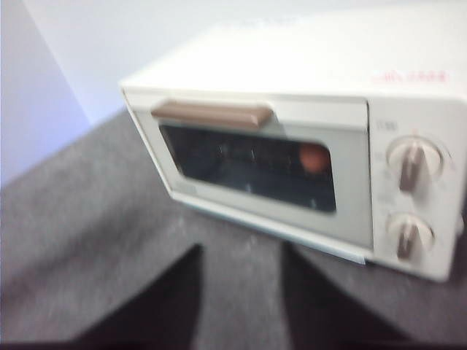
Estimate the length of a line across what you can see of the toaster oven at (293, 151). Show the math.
Real size ≈ 29.2 cm
Edges: (293, 17), (293, 240)
Size in the image = 240 - 17 = 223 px
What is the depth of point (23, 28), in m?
0.997
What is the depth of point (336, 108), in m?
0.255
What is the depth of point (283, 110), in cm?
28.5
